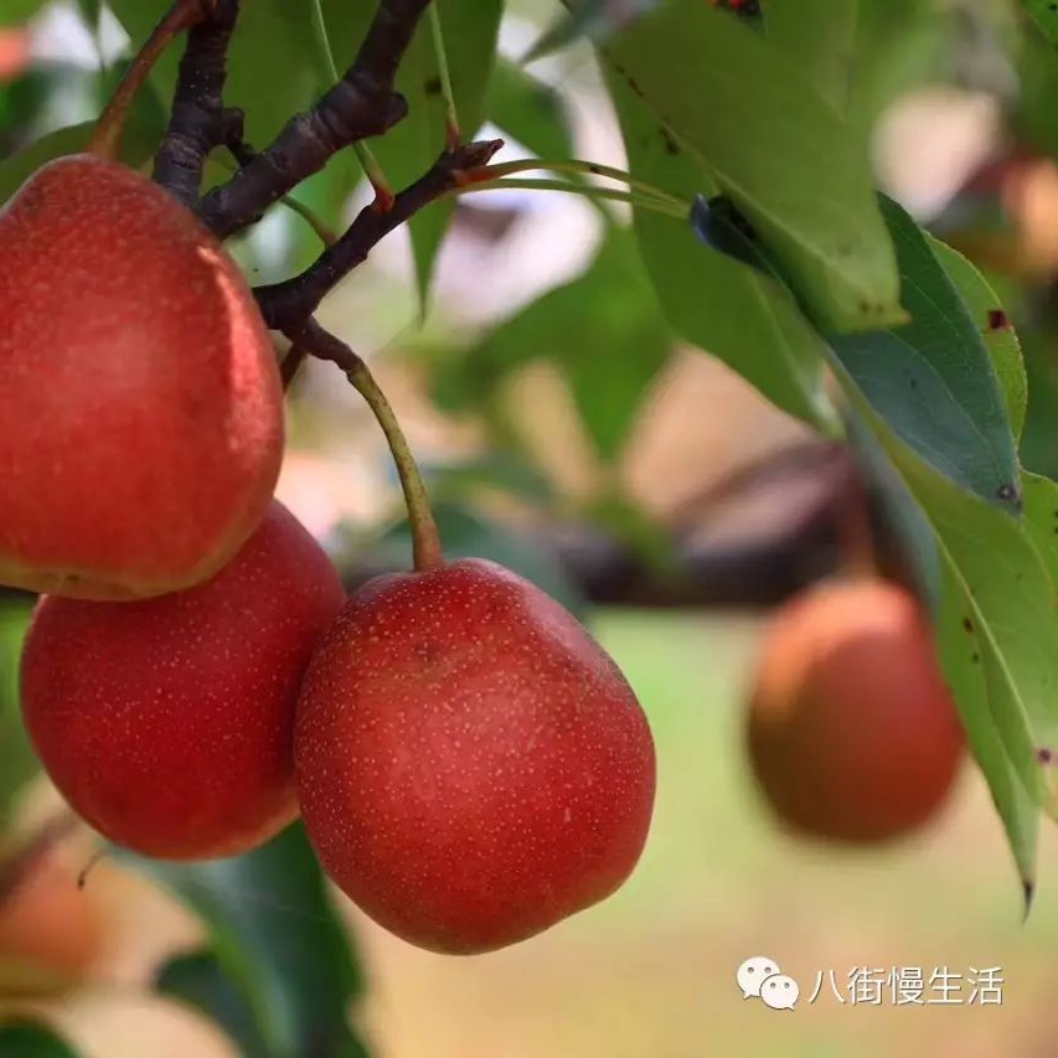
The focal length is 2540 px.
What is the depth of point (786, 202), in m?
0.431
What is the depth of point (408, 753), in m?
0.451
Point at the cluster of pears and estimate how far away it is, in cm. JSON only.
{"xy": [240, 598], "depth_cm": 47.8}
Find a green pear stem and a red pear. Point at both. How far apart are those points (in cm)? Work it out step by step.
Green pear stem: at (403, 470), depth: about 49.2 cm
Red pear: at (92, 392), depth: about 40.4 cm
Gap across the image: about 5.5 cm
Depth gap = 49.2 - 40.4 = 8.8 cm
Total distance = sqrt(gap across the image^2 + depth gap^2) = sqrt(5.5^2 + 8.8^2) = 10.4 cm
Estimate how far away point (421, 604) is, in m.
0.468
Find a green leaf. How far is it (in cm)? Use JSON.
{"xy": [718, 280], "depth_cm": 53.9}
